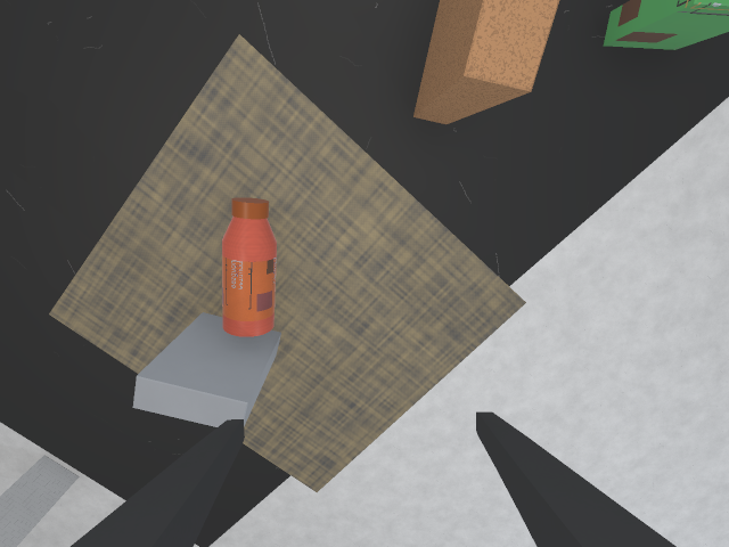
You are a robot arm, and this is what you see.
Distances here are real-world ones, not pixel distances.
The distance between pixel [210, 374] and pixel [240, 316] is 0.054 metres.
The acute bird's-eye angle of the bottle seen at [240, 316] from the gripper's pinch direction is 83 deg.
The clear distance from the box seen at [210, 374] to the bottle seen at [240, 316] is 0.007 metres.
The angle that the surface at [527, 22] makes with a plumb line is 90 deg.
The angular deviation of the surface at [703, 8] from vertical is 2 deg.
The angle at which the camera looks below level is 72 deg.
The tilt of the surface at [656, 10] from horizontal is 90 deg.
